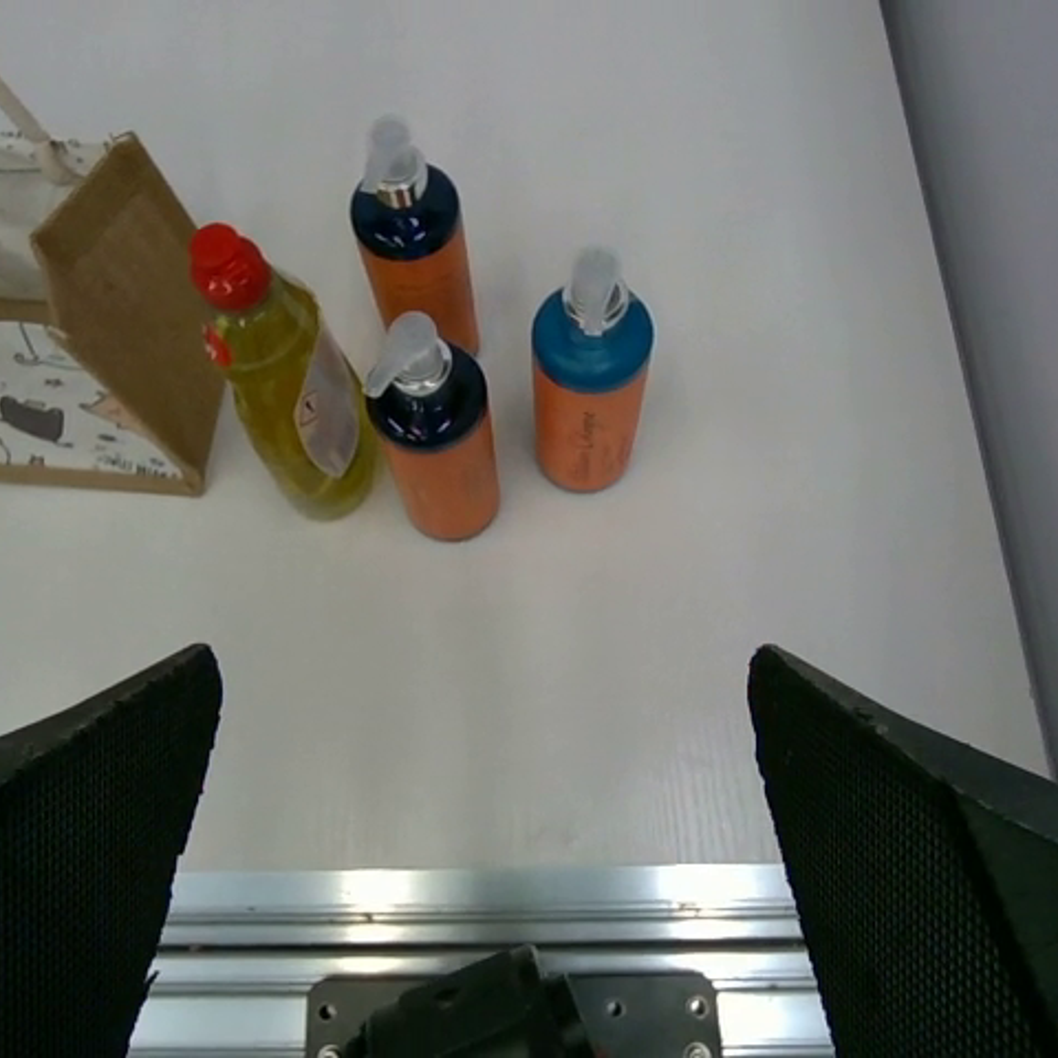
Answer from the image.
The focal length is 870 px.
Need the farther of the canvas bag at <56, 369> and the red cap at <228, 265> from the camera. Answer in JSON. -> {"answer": "canvas bag"}
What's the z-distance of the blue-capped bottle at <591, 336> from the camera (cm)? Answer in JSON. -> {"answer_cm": 37.5}
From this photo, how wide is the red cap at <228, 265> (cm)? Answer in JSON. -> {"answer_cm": 2.9}
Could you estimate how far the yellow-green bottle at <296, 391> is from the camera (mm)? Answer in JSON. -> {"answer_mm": 400}
